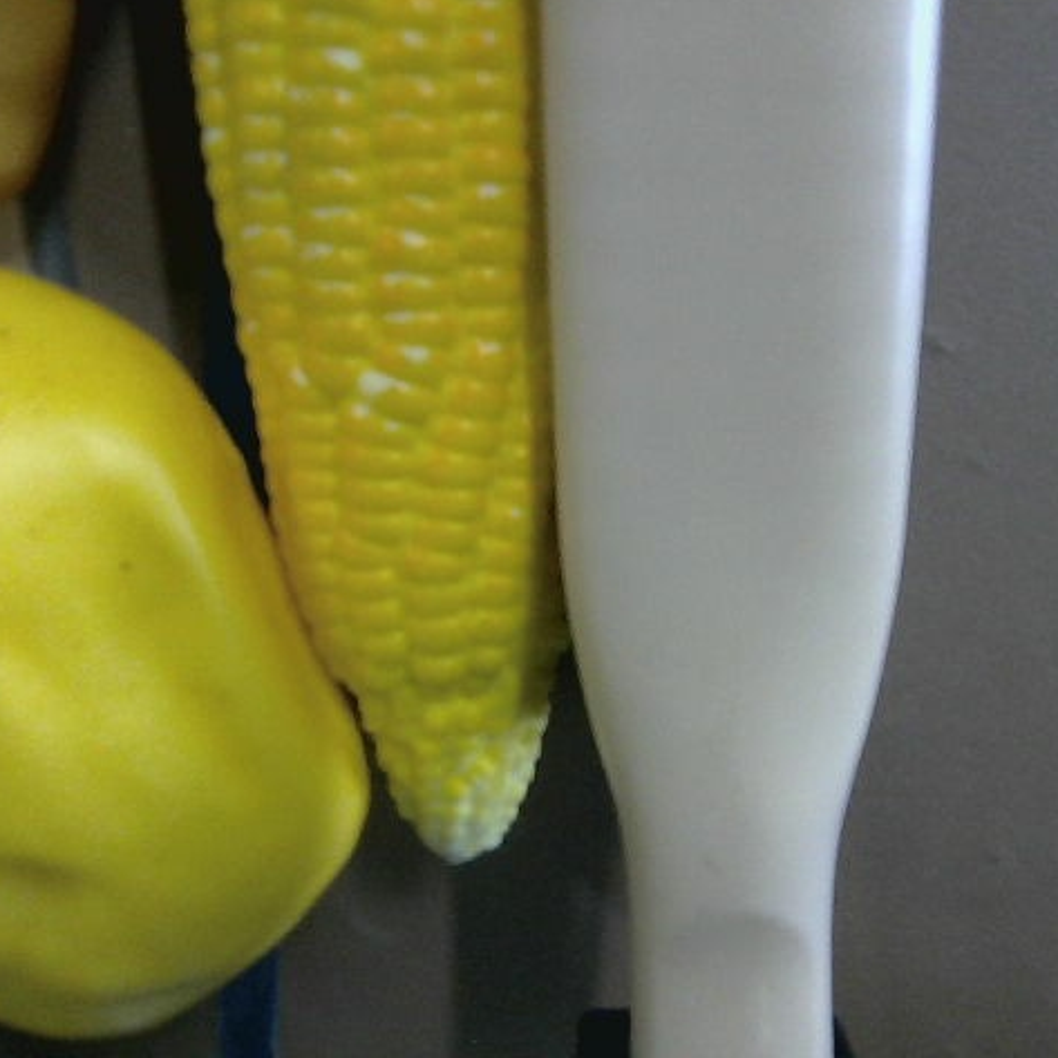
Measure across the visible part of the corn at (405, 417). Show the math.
Actual size ~ 3.5 cm
Opposite edges: (259, 426), (547, 410)
Size in the image = sqrt((547 - 259)**2 + (426 - 410)**2) = 288 px
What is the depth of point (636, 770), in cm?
12.4
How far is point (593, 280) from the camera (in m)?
0.110
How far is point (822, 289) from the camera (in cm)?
10.8
